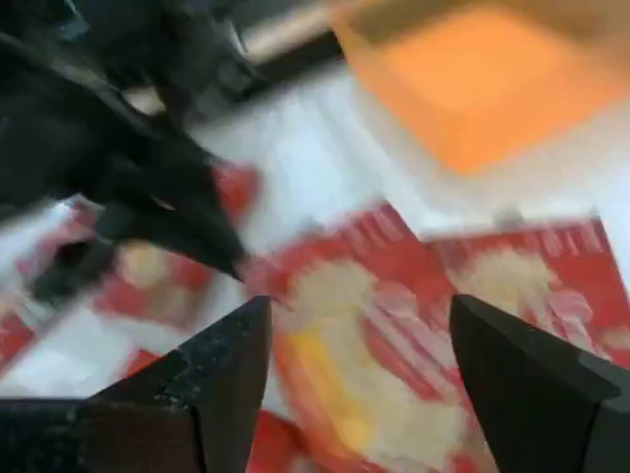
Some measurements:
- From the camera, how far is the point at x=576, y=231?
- About 235 mm.
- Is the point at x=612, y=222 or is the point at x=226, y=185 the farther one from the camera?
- The point at x=226, y=185.
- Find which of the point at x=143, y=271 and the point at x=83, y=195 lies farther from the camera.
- The point at x=143, y=271.
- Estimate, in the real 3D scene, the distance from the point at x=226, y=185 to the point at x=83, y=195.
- About 154 mm.
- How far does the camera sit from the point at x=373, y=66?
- About 353 mm.
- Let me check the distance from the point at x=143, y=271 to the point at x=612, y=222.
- About 326 mm.
